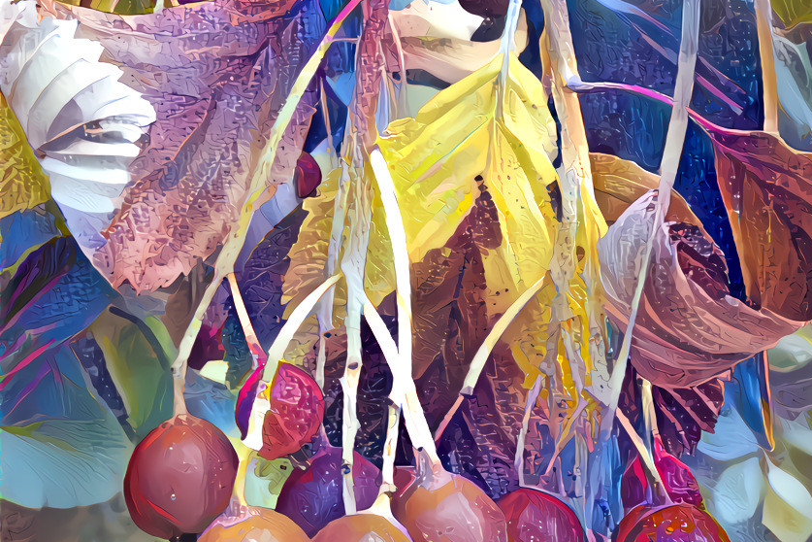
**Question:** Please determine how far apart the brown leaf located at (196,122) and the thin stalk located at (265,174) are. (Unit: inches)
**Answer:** 0.3

